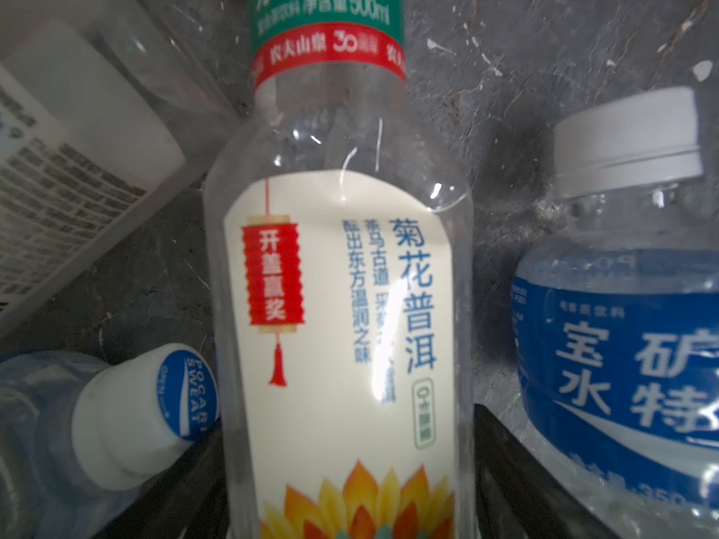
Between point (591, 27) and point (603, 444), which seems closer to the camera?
point (603, 444)

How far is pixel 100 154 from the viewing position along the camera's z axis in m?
0.065

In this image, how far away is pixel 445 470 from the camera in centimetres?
6.5

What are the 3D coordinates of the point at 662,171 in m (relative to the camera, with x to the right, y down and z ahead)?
(0.073, -0.022, 0.073)

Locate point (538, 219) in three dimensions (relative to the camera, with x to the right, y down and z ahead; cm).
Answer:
(7.1, -1.9, 12.0)

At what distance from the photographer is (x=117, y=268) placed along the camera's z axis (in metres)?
0.114

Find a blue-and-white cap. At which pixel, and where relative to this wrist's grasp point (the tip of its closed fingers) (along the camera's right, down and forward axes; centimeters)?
(145, 416), offset (-5.1, -1.3, -2.2)

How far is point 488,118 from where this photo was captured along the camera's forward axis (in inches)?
4.48

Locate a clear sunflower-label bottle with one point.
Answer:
(335, 304)

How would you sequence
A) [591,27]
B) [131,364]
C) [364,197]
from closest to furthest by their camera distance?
[364,197] → [131,364] → [591,27]

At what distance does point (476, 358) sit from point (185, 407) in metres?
0.105

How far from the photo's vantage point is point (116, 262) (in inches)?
4.49

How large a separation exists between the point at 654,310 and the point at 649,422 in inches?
0.94

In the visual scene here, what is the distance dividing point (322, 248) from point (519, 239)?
96mm

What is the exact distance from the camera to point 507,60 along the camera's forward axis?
0.111m

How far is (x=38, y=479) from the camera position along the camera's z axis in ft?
0.241

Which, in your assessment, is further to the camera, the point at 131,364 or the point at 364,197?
the point at 131,364

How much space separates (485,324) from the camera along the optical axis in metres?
0.125

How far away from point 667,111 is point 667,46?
0.251 feet
